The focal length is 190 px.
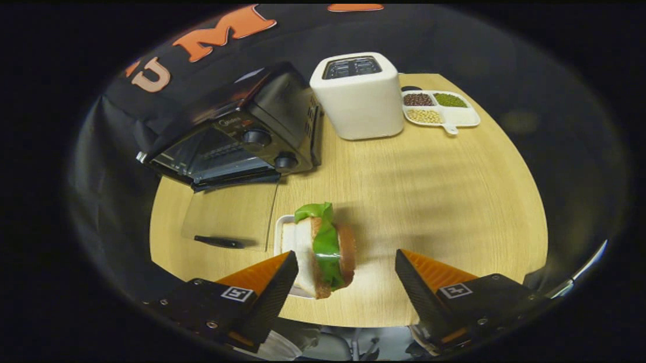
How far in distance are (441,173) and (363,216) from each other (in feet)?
0.488

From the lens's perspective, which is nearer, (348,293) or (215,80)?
(348,293)

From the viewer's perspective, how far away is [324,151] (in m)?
0.353

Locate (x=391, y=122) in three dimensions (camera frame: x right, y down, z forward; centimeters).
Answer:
(11.0, -11.2, 28.6)

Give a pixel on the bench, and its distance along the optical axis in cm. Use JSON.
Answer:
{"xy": [434, 206], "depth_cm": 24.2}

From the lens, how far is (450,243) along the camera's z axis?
210mm

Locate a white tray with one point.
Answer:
(279, 229)

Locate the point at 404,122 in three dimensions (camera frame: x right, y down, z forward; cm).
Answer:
(15.1, -13.1, 32.5)

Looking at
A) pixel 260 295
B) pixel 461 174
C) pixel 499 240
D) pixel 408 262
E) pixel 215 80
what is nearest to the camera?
pixel 260 295

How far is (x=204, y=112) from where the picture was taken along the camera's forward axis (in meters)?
0.213

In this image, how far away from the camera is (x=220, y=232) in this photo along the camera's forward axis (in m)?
0.355

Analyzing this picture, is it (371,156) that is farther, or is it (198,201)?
(198,201)

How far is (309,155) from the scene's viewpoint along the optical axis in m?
0.301

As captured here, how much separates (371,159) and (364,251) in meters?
0.172

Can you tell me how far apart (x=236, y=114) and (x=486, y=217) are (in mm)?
366

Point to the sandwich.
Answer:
(323, 250)

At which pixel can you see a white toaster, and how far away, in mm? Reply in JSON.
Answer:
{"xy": [356, 95], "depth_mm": 240}

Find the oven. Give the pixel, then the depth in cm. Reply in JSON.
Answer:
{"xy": [242, 131], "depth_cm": 20.7}

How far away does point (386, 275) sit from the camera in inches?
8.77

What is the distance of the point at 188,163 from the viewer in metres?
0.394

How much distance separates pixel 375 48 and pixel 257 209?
0.591 m

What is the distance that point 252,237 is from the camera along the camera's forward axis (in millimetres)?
322
